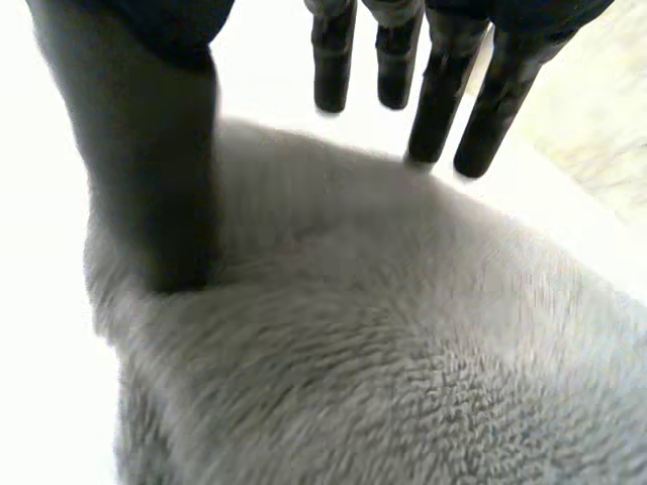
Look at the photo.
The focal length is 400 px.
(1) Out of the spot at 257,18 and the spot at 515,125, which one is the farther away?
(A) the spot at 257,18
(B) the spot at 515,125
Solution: B
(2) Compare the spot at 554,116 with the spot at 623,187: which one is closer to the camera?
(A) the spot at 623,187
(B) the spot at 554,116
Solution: A
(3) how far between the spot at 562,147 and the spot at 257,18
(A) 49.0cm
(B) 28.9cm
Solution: A
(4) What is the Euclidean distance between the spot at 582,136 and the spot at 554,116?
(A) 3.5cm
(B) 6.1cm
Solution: B
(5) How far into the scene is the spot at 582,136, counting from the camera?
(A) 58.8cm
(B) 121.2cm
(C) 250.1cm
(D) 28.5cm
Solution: A
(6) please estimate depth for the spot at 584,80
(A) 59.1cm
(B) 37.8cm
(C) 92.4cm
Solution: A
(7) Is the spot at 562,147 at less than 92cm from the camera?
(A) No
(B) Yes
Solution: B
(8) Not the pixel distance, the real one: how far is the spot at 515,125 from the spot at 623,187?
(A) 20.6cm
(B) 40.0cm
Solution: A
